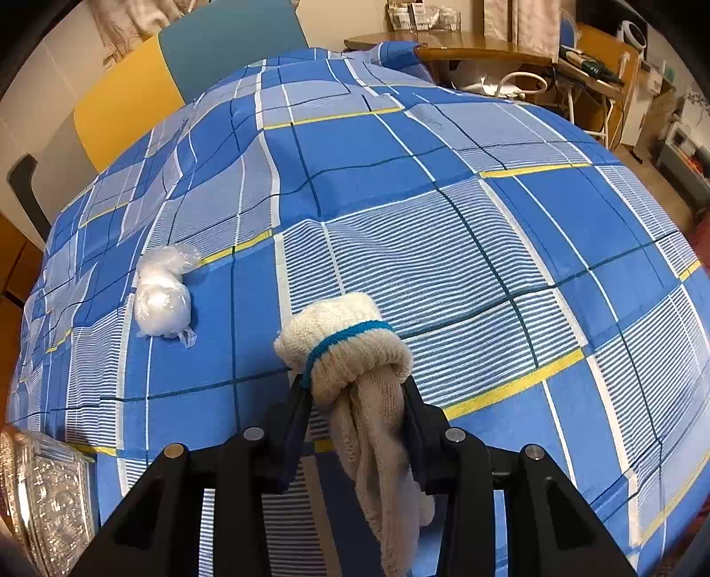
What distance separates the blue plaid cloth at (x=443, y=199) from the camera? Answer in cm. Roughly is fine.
Roughly 18 centimetres

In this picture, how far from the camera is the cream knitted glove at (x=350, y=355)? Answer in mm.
Roughly 100 millimetres

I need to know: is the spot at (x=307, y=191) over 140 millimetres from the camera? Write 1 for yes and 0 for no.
1

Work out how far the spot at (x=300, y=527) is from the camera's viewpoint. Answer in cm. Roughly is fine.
Roughly 11 centimetres

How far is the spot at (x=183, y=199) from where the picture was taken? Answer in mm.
Roughly 277 millimetres

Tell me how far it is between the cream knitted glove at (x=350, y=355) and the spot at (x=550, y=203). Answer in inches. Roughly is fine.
Roughly 8 inches

